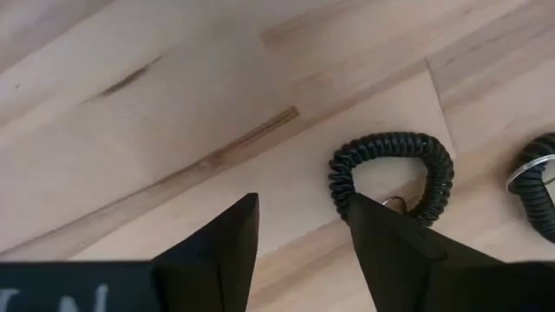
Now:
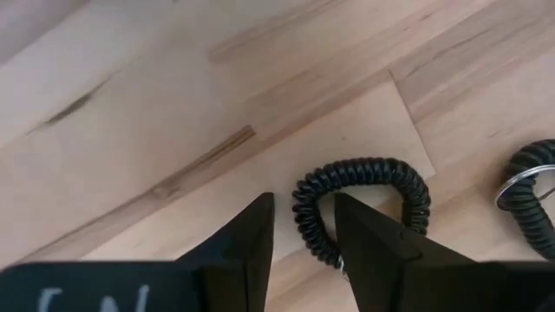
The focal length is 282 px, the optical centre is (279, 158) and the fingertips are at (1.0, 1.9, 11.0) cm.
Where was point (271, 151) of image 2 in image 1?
[312, 130]
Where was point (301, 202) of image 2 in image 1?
[336, 171]
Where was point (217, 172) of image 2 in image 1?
[262, 148]
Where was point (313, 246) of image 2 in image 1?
[344, 212]
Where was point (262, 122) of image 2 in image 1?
[306, 104]
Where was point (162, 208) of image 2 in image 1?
[207, 179]
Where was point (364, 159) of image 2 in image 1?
[399, 133]
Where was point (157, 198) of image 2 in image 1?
[202, 170]
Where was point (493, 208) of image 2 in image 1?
[504, 191]
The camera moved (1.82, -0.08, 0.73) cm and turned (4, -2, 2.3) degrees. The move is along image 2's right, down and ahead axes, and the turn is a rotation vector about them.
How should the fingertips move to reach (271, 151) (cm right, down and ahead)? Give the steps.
In image 1: (312, 130)
Lens distortion: small
Without the rotation = (312, 130) rotated by (-4, 2, -2.3) degrees = (321, 148)
Disparity in x = 321 - 271 = 50 px
Pixels from centre = 321 - 279 = 42 px
Depth = (focal length * move right - pixels from centre * move ahead) / disparity = (282 * 1.82 - 42 * 0.73) / 50 = (513.24 - 30.66) / 50 = 482.58 / 50 = 9.7 cm
Right of the camera = (x - centre x) * depth / focal length = (271 - 279) * 9.7 / 282 = -0.3 cm
Down from the camera = (y - centre y) * depth / focal length = (151 - 158) * 9.7 / 282 = -0.2 cm
From the fingertips = (right, down, depth) - fingertips = (-0.3, -0.2, 9.7) - (1.0, 1.9, 11.0) = (-1.3, -2.1, -1.3) cm
Between the fingers? no
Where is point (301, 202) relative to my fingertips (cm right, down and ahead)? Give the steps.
In image 1: (336, 171)
Lens distortion: small
Without the rotation = (336, 171) rotated by (-4, 2, -2.3) degrees = (348, 188)
Disparity in x = 348 - 301 = 47 px
Pixels from centre = 348 - 279 = 69 px
Depth = (focal length * move right - pixels from centre * move ahead) / disparity = (282 * 1.82 - 69 * 0.73) / 47 = (513.24 - 50.37) / 47 = 462.87 / 47 = 9.8 cm
Right of the camera = (x - centre x) * depth / focal length = (301 - 279) * 9.8 / 282 = 0.8 cm
Down from the camera = (y - centre y) * depth / focal length = (202 - 158) * 9.8 / 282 = 1.5 cm
From the fingertips = (right, down, depth) - fingertips = (0.8, 1.5, 9.8) - (1.0, 1.9, 11.0) = (-0.2, -0.4, -1.2) cm
Between the fingers? yes
